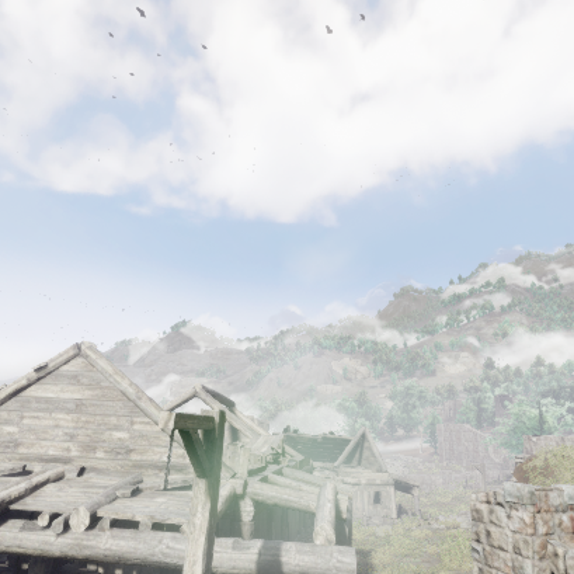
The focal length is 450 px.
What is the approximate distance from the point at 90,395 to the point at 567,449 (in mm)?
17604

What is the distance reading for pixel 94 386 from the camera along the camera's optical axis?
38.6ft

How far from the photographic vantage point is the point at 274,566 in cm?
765

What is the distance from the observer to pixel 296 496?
1023 cm

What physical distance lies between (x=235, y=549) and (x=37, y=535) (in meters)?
3.76

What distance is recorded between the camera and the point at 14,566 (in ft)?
33.1

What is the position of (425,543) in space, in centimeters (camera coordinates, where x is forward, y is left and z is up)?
(1663, -543, -1009)

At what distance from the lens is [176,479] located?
1035 centimetres

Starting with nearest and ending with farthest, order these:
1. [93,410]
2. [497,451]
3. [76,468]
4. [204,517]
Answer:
[204,517] < [76,468] < [93,410] < [497,451]

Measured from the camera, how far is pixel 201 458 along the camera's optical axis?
5.95 m

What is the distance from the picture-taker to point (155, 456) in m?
10.9

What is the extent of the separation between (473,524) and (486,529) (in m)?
0.30

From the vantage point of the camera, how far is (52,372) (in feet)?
39.6

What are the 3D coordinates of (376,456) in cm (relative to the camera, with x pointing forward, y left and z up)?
(3303, -688, -1310)

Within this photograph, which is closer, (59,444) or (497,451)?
(59,444)

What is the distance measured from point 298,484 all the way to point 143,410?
4.73 meters

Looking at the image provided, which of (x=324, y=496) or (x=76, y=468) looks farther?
(x=76, y=468)

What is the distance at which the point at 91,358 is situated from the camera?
39.3 ft

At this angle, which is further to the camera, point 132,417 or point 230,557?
point 132,417

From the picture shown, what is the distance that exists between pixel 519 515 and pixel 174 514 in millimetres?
6222

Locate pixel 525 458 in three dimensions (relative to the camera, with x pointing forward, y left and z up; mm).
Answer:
(18582, -10404, -7562)

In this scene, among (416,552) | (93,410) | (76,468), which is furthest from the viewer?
(416,552)

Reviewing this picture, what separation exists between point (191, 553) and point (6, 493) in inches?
213
